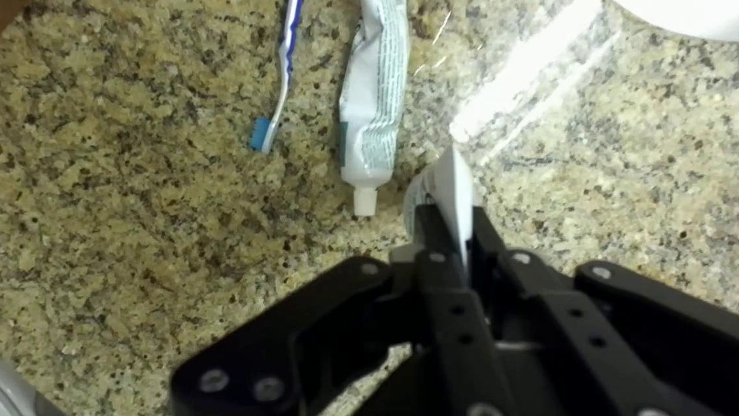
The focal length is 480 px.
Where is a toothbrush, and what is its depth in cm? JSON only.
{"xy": [266, 125], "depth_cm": 34.3}
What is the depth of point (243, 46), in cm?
34.2
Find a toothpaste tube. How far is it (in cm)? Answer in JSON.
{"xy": [377, 68], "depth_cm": 31.2}
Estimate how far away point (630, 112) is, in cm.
33.9
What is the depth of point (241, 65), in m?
0.345
